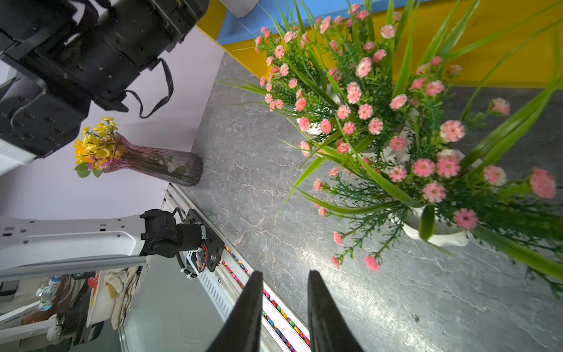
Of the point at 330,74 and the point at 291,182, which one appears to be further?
the point at 291,182

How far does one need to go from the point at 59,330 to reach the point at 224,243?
113.3cm

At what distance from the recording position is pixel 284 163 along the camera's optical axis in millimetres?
397

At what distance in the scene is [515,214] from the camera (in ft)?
0.361

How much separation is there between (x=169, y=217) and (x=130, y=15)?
368 mm

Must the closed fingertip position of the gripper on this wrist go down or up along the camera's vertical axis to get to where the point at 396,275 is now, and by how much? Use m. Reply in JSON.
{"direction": "down", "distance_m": 0.072}

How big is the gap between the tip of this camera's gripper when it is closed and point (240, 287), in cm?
37.5

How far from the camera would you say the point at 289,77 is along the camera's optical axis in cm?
21.0

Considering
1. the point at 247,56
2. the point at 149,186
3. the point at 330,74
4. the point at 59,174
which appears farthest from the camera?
the point at 149,186

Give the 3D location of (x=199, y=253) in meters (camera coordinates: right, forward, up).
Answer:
(-0.216, 0.511, -0.199)

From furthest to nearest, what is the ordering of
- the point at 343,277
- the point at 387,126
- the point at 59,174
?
the point at 59,174 → the point at 343,277 → the point at 387,126

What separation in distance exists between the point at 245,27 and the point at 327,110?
0.780 ft

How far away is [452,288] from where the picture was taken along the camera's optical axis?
21.4 centimetres

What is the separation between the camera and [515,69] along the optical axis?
208 mm

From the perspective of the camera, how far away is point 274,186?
403 millimetres

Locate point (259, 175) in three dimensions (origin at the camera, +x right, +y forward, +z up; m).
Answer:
(-0.053, 0.438, -0.008)

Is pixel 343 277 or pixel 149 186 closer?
pixel 343 277

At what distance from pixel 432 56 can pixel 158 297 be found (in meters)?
0.820

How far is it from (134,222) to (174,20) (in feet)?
1.223

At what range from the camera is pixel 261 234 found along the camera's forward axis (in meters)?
0.400

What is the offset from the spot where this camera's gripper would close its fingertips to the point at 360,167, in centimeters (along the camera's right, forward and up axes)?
(5.9, 5.7, 5.3)

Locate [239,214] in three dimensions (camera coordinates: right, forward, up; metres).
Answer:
(-0.100, 0.455, -0.093)

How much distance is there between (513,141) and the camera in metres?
0.105

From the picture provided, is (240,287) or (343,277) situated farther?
(240,287)

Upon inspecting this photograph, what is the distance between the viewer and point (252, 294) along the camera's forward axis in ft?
0.258

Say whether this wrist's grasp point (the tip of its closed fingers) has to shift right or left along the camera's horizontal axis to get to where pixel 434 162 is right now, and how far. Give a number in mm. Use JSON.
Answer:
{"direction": "right", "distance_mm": 91}

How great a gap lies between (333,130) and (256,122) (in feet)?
1.121
